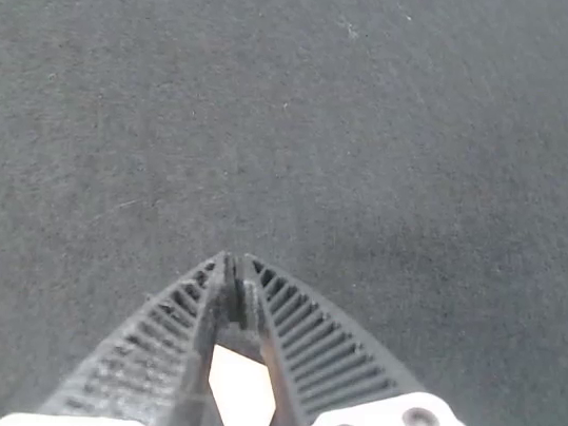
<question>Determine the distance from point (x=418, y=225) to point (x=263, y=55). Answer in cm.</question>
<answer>9.5 cm</answer>
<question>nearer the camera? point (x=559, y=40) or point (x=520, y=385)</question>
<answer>point (x=520, y=385)</answer>
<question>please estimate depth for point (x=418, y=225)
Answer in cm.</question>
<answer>18.4 cm</answer>
